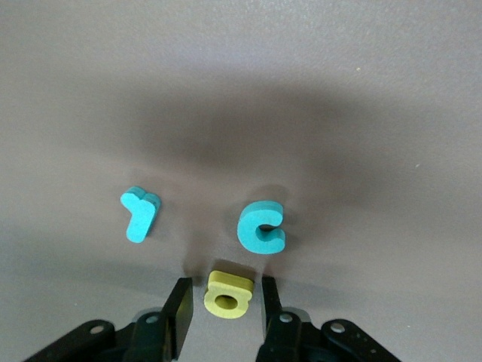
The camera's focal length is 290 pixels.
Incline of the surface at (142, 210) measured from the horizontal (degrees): 3
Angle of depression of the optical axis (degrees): 65
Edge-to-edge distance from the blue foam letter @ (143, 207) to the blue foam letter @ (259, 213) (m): 0.04
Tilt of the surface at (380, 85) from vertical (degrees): 90
